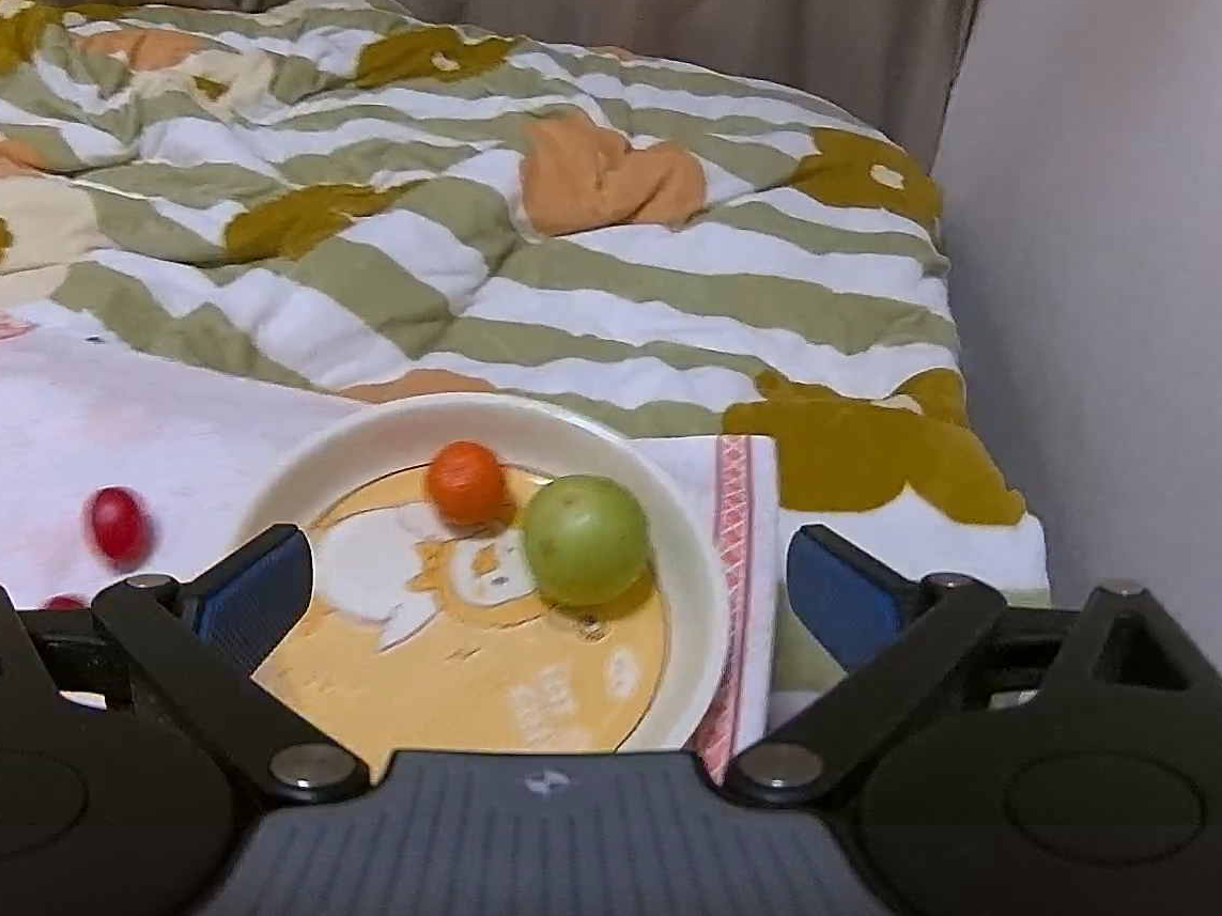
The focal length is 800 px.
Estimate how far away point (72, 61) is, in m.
0.976
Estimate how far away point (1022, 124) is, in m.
0.905
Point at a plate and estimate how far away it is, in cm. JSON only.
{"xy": [682, 531], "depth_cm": 32.4}
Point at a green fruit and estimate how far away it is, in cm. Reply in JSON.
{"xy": [587, 555], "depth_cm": 29.8}
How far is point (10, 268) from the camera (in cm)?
74.6
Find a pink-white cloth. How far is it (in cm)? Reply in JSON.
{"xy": [31, 392], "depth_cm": 38.9}
